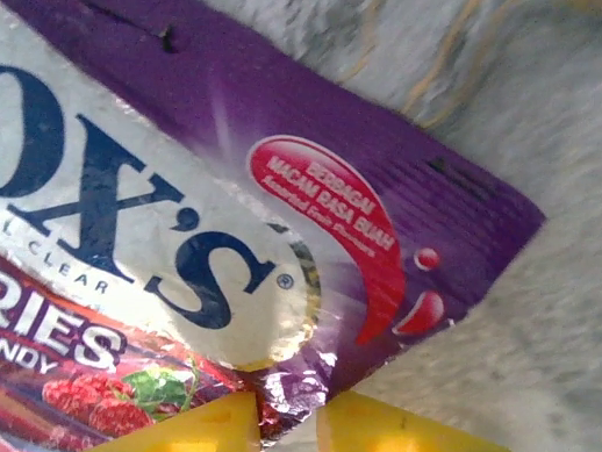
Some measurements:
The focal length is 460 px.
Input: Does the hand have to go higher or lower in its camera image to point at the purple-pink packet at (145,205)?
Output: Up
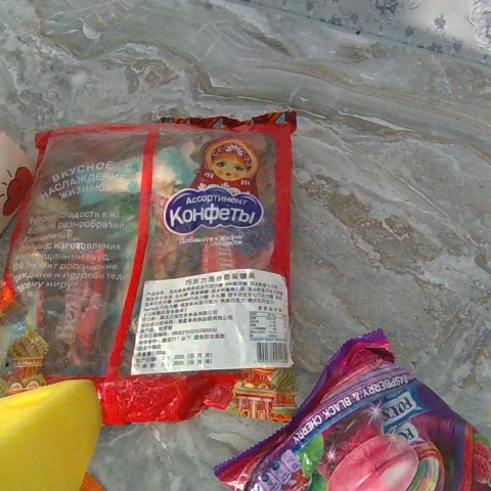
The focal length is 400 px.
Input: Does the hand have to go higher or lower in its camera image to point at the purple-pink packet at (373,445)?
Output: Down
